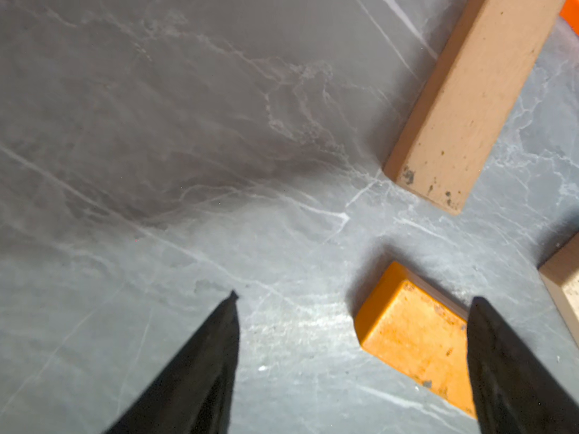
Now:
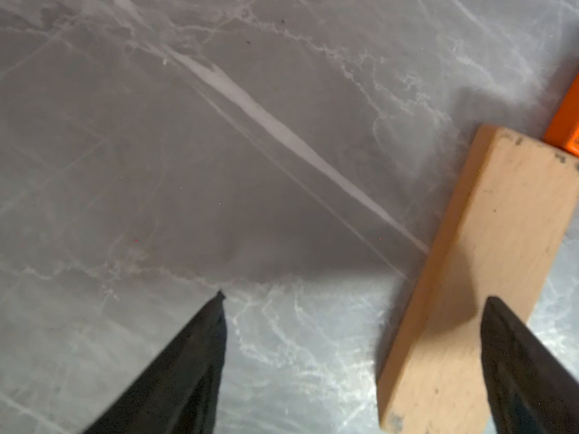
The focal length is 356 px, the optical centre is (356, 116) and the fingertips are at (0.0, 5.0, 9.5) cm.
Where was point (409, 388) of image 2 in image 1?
[420, 152]
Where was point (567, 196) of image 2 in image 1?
[550, 12]
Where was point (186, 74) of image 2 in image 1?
out of view
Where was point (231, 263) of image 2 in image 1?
[270, 42]
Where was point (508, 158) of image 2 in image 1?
out of view
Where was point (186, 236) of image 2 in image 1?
[229, 8]
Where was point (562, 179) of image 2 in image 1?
out of view
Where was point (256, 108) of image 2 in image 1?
out of view
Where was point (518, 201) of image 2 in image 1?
[517, 10]
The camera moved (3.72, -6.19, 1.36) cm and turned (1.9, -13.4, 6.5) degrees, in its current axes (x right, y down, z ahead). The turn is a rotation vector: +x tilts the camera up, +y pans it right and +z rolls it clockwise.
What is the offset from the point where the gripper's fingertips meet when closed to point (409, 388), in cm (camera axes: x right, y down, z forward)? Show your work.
Match in image 1: (420, 152)
Lens distortion: small
With the camera's turn undone = (420, 152) rotated by (-1.9, 13.4, -6.5) degrees = (517, 154)
Disparity in y = 154 - 388 = -234 px
Pixels from centre = 154 - 116 = 38 px
Depth = (focal length · move down - pixels from centre · move ahead) / disparity = (356 · (-6.19) - 38 · 1.36) / (-234) = (-2203.64 - 51.68) / (-234) = -2255.32 / (-234) = 9.6 cm
Right of the camera ≈ 1.4 cm
Down from the camera ≈ 6.9 cm
From the fingertips = (right, down, depth) - fingertips = (1.4, 6.9, 9.6) - (0.0, 5.0, 9.5) = (1.4, 1.9, 0.1) cm
If I closed now, would that point be between the fingertips? maybe
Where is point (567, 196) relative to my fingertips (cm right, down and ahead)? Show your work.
Match in image 1: (550, 12)
Lens distortion: small
With the camera's turn undone = (550, 12) rotated by (-1.9, 13.4, -6.5) degrees = (657, -22)
Disparity in y = -22 - 196 = -218 px
Pixels from centre = -22 - 116 = -138 px
Depth = (focal length · move down - pixels from centre · move ahead) / disparity = (356 · (-6.19) - (-138) · 1.36) / (-218) = (-2203.64 - (-187.68)) / (-218) = -2015.96 / (-218) = 9.2 cm
Right of the camera ≈ 5.5 cm
Down from the camera ≈ 1.9 cm
From the fingertips = (right, down, depth) - fingertips = (5.5, 1.9, 9.2) - (0.0, 5.0, 9.5) = (5.5, -3.1, -0.3) cm
If I closed now, would that point be between the fingertips? no
